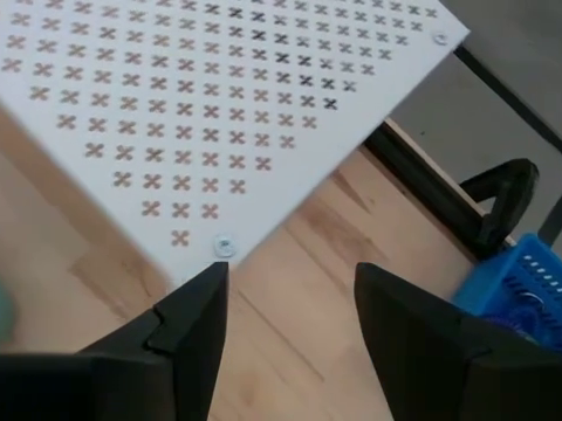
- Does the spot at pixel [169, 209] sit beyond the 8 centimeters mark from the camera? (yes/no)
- Yes.
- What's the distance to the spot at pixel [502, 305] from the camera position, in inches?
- 13.4 inches.
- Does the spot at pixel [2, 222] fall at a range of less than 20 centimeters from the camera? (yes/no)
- No.
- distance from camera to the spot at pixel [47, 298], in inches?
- 9.5 inches.
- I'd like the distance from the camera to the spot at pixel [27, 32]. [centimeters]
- 15.1 centimeters.
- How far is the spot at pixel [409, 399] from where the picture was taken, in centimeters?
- 7.8 centimeters.
